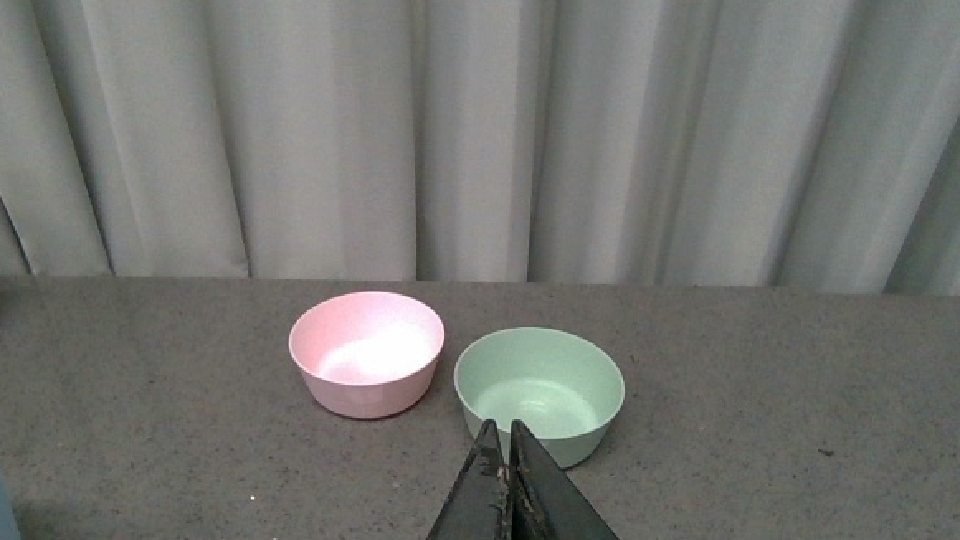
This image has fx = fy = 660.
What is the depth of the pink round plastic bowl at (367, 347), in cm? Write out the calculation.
True size ≈ 11.4 cm
Edges: (291, 355), (438, 355)
Size in the image = 438 − 291 = 147 px
Depth = focal length × true size / size in the image = 660 × 11.4 / 147 = 51.2 cm
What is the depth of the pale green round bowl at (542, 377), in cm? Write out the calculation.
True size ≈ 11.7 cm
Edges: (455, 375), (617, 412)
Size in the image = √((617 − 455)² + (412 − 375)²) = 166 px
Depth = focal length × true size / size in the image = 660 × 11.7 / 166 = 46.5 cm
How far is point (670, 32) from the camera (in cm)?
54.9
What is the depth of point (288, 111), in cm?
57.6
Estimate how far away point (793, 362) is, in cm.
55.4
